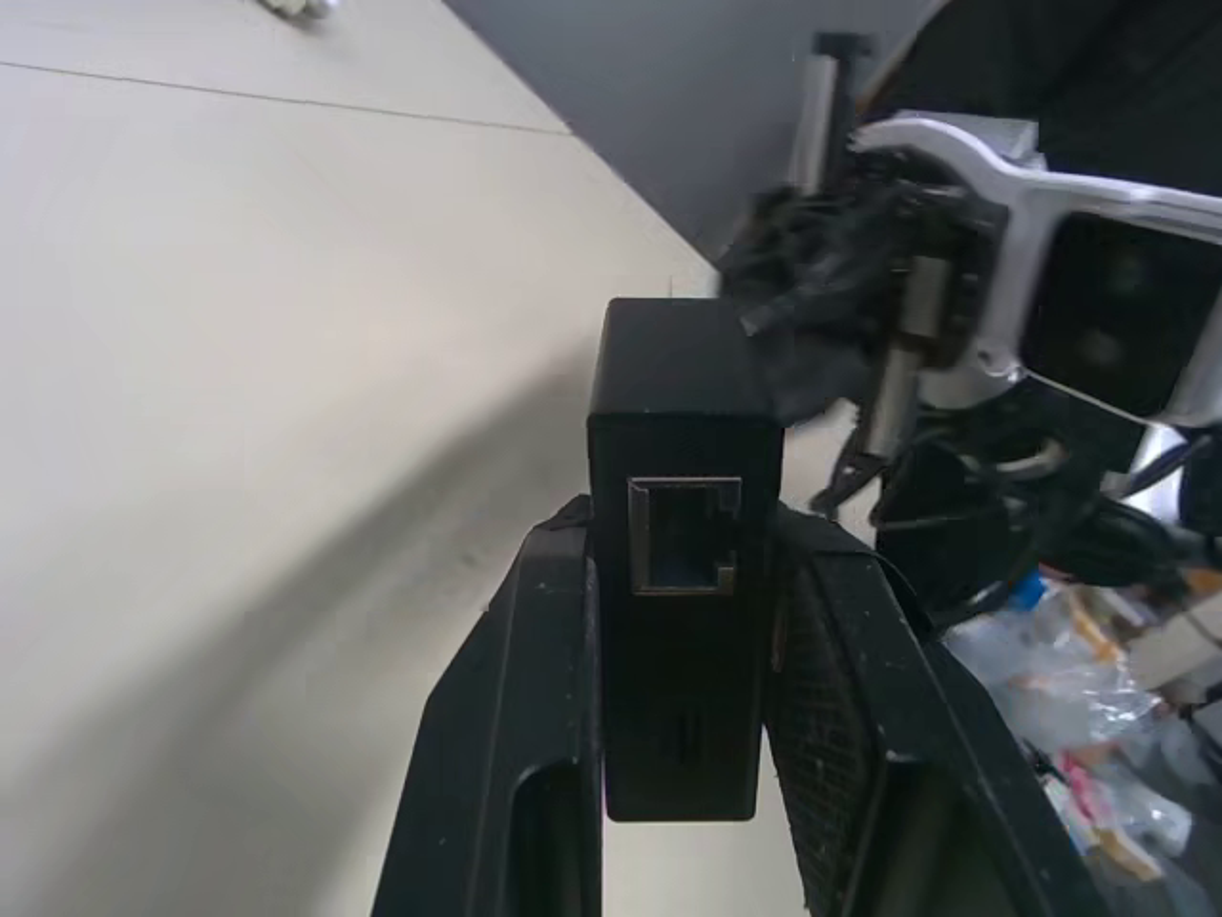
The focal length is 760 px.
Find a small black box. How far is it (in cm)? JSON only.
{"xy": [684, 434], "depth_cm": 7.7}
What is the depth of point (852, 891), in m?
0.065
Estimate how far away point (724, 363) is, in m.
0.089
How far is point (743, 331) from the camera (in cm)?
9.8
